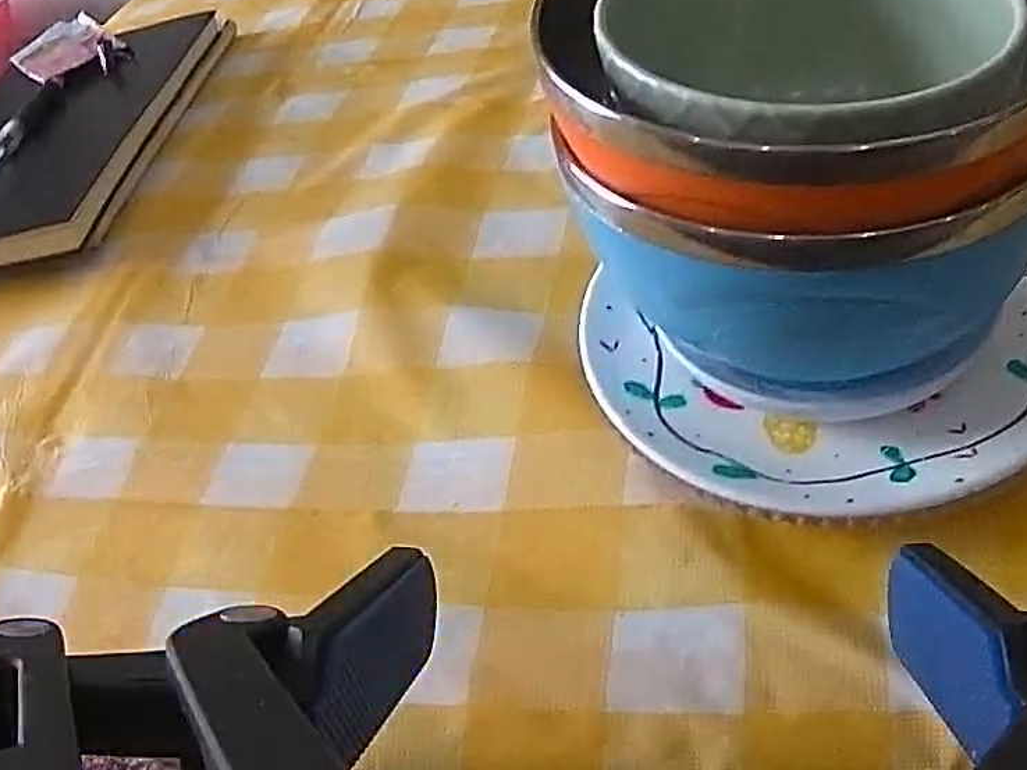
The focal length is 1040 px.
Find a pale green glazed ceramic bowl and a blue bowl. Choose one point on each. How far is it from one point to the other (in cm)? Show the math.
Pale green glazed ceramic bowl: at (767, 27), depth ~ 25.0 cm
Blue bowl: at (782, 315), depth ~ 21.3 cm
Gap in the image plane ~ 7.2 cm
Depth gap = 25.0 - 21.3 = 3.7 cm
Straight-line distance = sqrt(gap in the image plane**2 + depth gap**2) = sqrt(7.2**2 + 3.7**2) = 8.1 cm
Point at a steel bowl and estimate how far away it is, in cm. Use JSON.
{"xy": [574, 82], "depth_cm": 21.0}
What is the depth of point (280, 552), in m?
0.260
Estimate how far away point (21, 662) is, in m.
0.080
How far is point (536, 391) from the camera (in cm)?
29.4
